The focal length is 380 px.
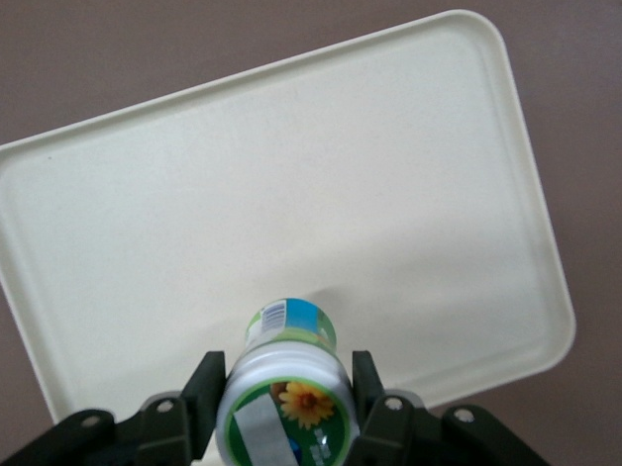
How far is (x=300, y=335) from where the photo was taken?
0.536ft

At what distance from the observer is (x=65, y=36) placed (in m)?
0.268

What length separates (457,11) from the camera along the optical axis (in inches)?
10.44

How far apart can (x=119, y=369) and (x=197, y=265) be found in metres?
0.098

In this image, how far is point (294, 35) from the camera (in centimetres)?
27.2

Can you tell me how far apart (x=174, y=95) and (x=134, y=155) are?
2.04 inches

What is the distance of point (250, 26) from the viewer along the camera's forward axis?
0.271 m

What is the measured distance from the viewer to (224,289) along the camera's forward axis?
28.0 centimetres

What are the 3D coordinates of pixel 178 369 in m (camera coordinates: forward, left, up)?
(0.282, 0.098, -0.102)

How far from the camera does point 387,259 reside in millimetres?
282

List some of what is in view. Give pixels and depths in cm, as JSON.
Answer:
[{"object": "green gum", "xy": [287, 387], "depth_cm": 13.5}]

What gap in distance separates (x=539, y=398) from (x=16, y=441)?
398mm

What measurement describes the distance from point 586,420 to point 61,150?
446 mm

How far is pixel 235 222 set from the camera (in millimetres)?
277

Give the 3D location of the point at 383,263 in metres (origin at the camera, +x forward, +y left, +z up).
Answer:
(0.282, -0.054, -0.023)
